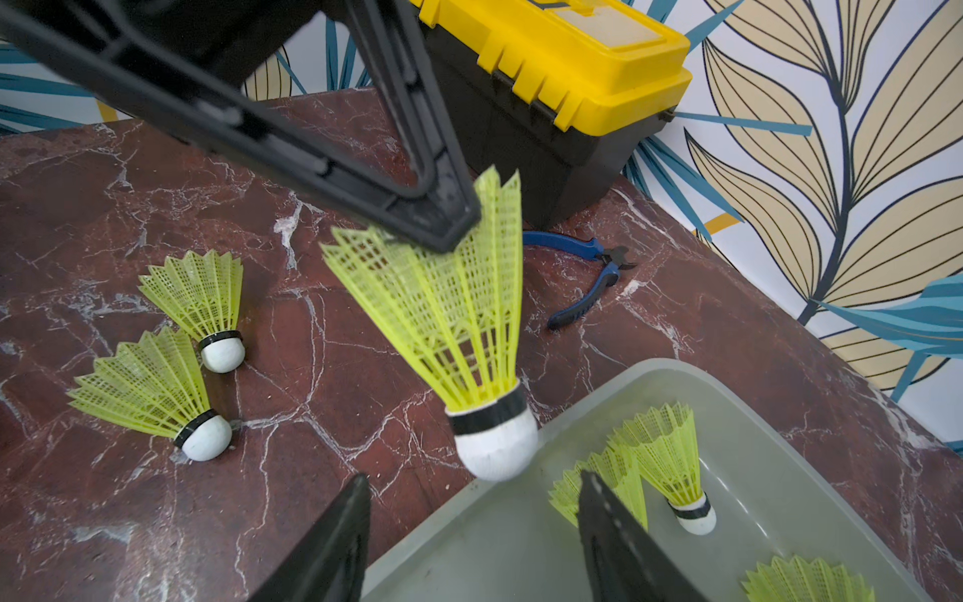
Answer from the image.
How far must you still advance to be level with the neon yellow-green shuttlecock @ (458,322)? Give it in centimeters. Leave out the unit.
1.7

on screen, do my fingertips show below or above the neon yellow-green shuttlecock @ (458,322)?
below

